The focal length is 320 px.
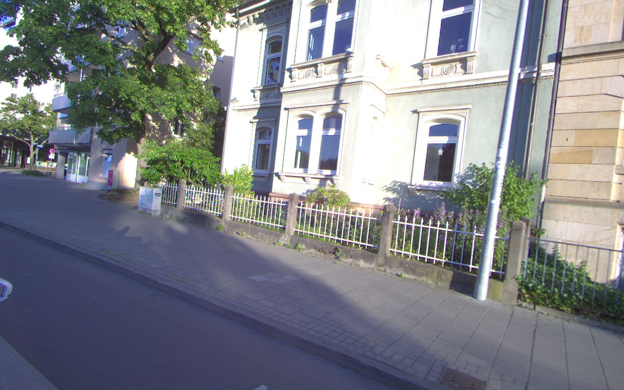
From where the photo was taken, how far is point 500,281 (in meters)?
5.74

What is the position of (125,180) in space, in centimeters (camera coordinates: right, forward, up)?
(-1127, 1924, 135)

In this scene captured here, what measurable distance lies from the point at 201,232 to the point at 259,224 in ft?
5.79

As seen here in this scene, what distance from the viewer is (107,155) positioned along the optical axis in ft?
71.0

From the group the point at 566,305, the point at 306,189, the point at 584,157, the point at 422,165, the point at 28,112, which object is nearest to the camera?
the point at 566,305

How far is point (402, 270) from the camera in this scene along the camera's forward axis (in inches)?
250

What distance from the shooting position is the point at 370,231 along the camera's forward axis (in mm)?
7781

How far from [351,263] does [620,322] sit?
4.29 metres

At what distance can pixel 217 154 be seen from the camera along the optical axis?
2048 cm

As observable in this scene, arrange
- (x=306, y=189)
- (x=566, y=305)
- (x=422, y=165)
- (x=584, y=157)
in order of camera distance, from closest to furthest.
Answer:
(x=566, y=305)
(x=584, y=157)
(x=422, y=165)
(x=306, y=189)

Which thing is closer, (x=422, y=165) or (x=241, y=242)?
(x=241, y=242)

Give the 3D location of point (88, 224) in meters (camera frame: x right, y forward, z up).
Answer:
(-6.25, 8.92, -0.55)

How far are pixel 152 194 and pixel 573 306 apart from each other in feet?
40.2

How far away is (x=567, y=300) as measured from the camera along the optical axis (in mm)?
4841

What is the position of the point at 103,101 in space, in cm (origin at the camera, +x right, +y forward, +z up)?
(-922, 1407, 432)

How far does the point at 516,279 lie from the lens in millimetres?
5213

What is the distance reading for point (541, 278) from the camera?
5.37 meters

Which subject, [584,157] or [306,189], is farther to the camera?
[306,189]

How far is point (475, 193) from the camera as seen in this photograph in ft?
27.9

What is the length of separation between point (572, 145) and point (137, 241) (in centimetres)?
1049

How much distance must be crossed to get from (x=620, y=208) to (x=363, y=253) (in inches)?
233

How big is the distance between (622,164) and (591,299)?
14.9 ft
